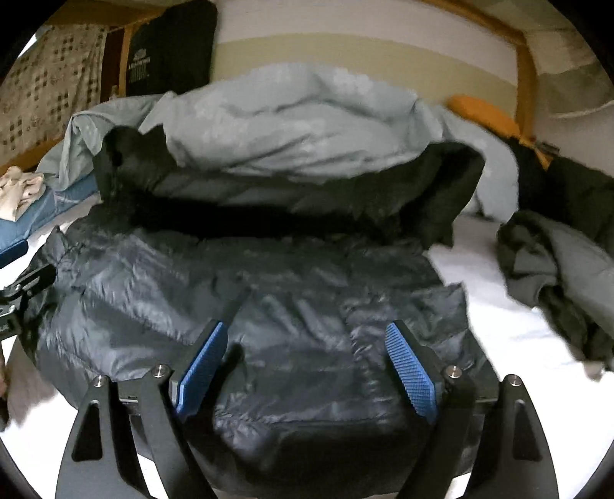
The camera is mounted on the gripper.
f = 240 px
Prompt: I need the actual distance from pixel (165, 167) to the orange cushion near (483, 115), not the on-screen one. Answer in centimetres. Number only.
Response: 96.7

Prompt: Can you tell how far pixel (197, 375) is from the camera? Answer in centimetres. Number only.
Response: 7.7

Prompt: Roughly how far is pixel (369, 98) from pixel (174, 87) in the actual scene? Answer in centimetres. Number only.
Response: 85.3

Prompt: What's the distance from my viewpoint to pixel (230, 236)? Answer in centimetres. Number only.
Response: 27.4

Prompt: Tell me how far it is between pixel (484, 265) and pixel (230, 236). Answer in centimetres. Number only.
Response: 33.7

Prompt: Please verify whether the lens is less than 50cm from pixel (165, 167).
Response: yes

